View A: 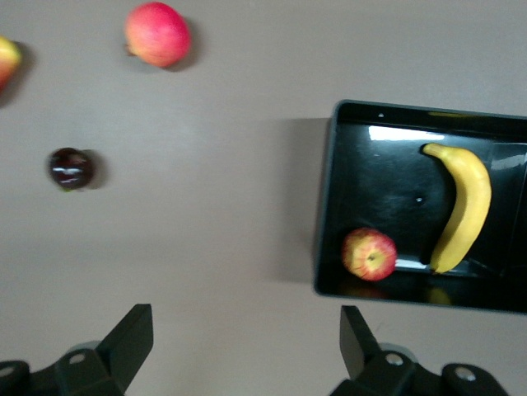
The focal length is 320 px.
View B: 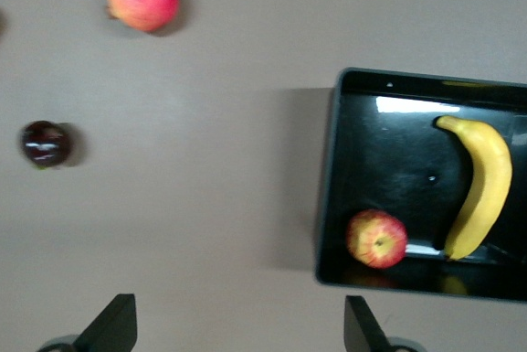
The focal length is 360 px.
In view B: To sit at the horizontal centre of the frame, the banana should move left.
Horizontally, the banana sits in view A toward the right.
